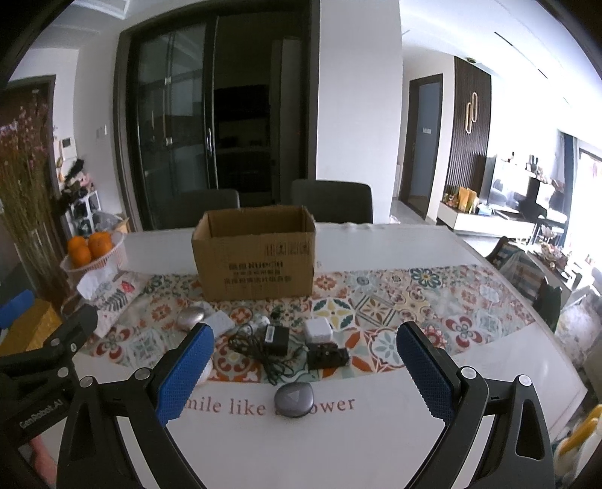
Question: Looking at this photo, would you say point (149, 145) is nearer to the camera than point (247, 336)? Reply YES or NO.
Answer: NO

Question: closer one? point (190, 184) / point (184, 286)
Answer: Point (184, 286) is nearer.

Question: Say which is more distant from the camera: point (331, 227) or point (415, 112).
Answer: Point (415, 112), by depth.

Question: How far is point (190, 184) to point (331, 227)?
Answer: I'd say 1.33 meters.

Question: depth from camera for point (429, 115)
Answer: That's 2.53 meters.

